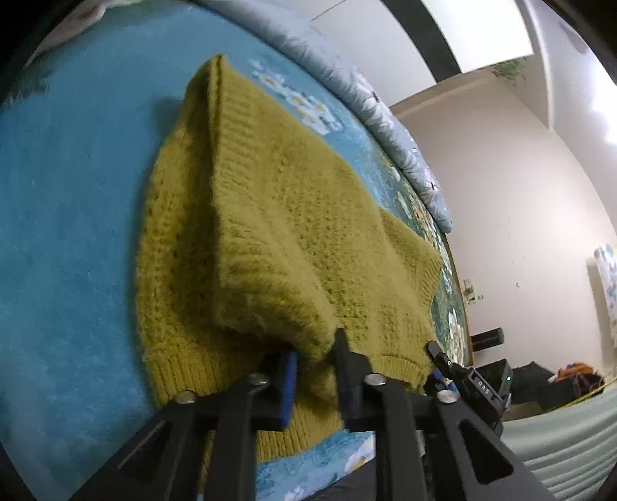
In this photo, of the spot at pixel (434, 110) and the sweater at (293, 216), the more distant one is the spot at pixel (434, 110).
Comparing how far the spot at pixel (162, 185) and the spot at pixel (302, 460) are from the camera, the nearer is the spot at pixel (162, 185).
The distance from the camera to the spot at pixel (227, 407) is 0.065 metres.
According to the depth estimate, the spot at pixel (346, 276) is 0.191 metres from the camera.
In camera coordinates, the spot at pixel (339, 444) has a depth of 0.165 metres.
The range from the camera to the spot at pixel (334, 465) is 0.153 metres.
